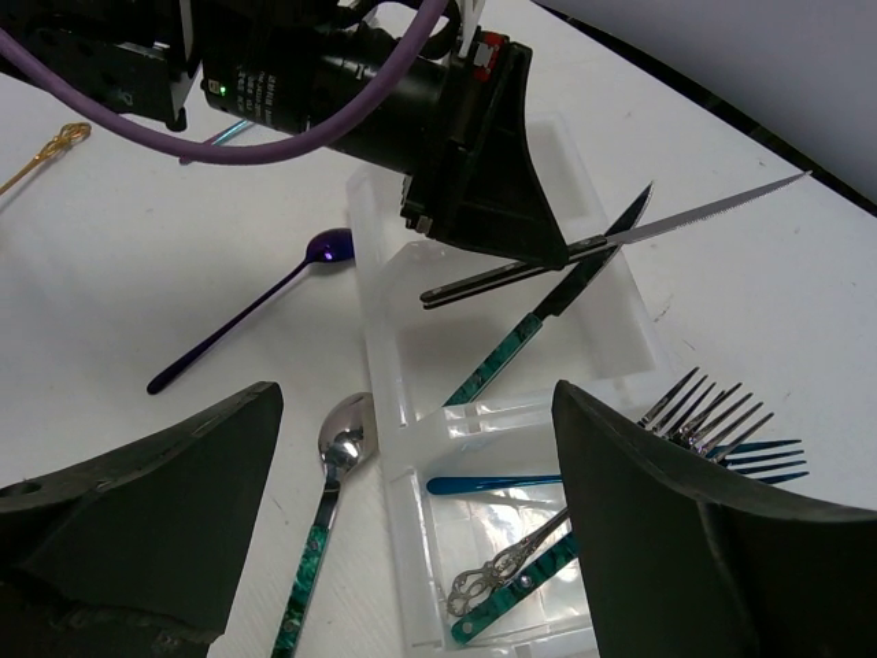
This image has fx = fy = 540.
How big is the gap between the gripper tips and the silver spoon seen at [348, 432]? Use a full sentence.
The silver spoon seen at [348, 432] is located 23.9 centimeters from the end effector's fingertips.
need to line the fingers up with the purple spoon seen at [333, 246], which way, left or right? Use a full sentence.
In this image, the purple spoon seen at [333, 246] sits on the gripper's left.
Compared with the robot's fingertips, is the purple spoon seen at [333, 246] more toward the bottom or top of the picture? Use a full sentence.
The purple spoon seen at [333, 246] is nearer the top of the picture than the robot's fingertips.
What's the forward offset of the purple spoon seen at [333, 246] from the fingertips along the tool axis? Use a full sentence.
The along-axis distance from the fingertips to the purple spoon seen at [333, 246] works out to 25.6 centimeters.
